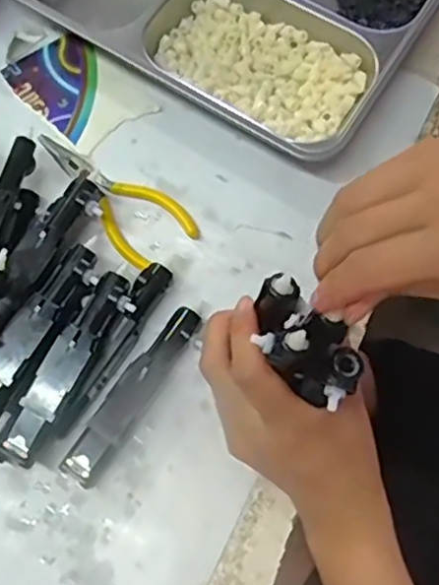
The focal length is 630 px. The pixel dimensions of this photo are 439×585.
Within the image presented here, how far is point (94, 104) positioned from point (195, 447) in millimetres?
245

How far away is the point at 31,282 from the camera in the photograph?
377 millimetres

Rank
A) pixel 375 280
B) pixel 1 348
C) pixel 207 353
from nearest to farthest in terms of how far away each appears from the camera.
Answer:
pixel 375 280, pixel 207 353, pixel 1 348

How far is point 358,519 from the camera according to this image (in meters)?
0.348

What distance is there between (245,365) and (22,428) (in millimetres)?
142

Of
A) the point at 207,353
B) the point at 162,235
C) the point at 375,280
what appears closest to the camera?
the point at 375,280

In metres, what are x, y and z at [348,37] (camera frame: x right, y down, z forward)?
(0.089, -0.175, 0.426)

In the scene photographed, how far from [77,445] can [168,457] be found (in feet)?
0.182

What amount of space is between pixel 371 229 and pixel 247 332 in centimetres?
8.6

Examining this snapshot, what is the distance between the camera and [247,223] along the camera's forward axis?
0.423 meters

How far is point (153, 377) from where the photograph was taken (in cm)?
39.3

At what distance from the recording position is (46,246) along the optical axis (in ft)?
1.259

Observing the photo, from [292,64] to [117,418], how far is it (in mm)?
268

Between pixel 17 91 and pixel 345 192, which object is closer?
pixel 345 192

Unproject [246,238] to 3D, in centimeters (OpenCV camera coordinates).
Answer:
(1.8, -3.6, 42.2)

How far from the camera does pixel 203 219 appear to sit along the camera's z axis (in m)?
0.423

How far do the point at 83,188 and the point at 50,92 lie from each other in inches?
3.81

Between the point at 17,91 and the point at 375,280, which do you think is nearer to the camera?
the point at 375,280

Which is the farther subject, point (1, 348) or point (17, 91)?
point (17, 91)

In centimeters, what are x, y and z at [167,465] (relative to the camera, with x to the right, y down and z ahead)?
(-3.1, 10.3, 38.9)

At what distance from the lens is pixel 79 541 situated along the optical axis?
0.376 metres

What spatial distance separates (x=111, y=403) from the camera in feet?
1.279

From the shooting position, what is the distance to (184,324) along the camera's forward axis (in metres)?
0.402
